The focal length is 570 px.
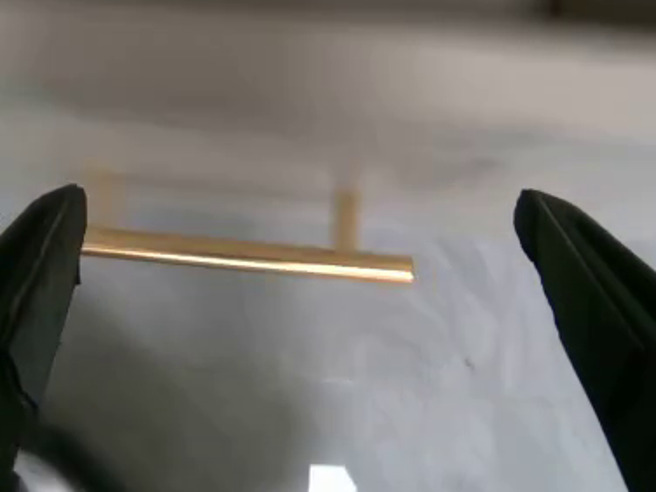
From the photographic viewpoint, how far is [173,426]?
0.60 m

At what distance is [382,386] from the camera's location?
62.6cm

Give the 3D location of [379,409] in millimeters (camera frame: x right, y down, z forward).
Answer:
(52, 173, 626)

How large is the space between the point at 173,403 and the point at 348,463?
7.67 inches

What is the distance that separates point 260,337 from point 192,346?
0.07 m

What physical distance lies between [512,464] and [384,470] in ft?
0.44

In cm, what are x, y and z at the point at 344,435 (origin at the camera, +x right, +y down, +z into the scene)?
(1.5, 20.0, 62.2)

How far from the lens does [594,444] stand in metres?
0.65

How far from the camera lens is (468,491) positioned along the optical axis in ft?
2.09

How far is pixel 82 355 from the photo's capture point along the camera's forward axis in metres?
0.58

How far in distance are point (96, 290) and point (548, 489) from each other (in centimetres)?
52.0

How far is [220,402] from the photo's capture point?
0.60m

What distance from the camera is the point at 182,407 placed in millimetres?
597

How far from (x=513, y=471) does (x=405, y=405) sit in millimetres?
133

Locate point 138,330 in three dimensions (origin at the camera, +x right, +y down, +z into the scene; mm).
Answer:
(-201, 89, 588)

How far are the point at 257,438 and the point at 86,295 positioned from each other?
0.24m

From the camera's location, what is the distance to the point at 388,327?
2.045 ft

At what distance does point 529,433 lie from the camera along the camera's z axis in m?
0.64
